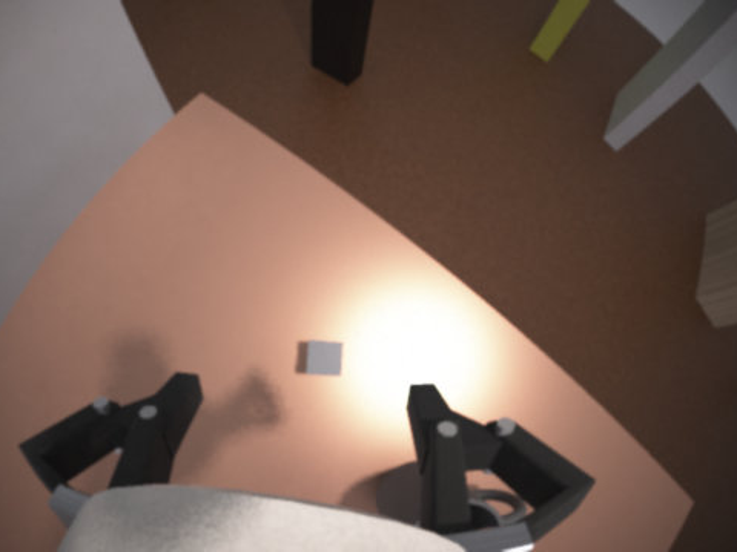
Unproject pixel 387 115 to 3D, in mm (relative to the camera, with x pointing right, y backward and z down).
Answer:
(88, -1391, -668)

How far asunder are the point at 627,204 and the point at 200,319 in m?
1.968

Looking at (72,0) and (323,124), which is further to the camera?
(323,124)

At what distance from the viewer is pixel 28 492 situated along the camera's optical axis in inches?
7.75

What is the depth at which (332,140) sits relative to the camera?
132.5 centimetres

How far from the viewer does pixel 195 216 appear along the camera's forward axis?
0.294 metres

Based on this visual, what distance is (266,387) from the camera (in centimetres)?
26.9

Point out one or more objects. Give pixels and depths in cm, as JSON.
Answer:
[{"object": "block", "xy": [324, 358], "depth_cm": 25.7}]

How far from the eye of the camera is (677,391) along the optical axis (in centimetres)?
130.5

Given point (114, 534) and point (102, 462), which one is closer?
point (114, 534)

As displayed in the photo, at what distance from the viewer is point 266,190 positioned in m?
0.309

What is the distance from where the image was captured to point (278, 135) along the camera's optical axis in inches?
51.17

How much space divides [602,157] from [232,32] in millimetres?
2010

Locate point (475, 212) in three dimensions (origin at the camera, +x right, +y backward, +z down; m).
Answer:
(0.416, -1.335, -0.245)

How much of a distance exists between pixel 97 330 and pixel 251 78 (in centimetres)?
146.2

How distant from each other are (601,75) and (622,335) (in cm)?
167.8

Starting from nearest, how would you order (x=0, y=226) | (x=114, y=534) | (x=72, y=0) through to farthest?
1. (x=114, y=534)
2. (x=72, y=0)
3. (x=0, y=226)

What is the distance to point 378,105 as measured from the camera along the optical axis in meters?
1.400
